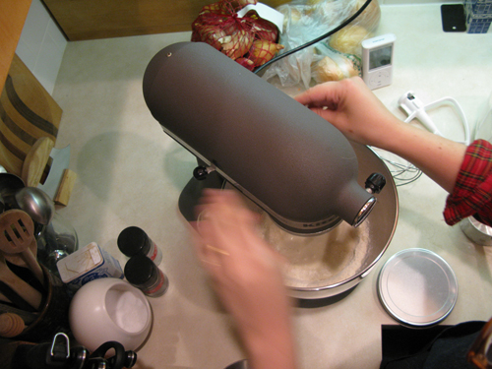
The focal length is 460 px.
sensor-to-stainless steel mixing bowl @ (x=371, y=247) distance:
64 centimetres
the stand mixer @ (x=256, y=141) depth:
49 centimetres
dist the stainless steel mixing bowl @ (x=371, y=247) to the small white box @ (x=89, y=266):
40 centimetres
the small white box @ (x=89, y=266) observed depth:
64 centimetres
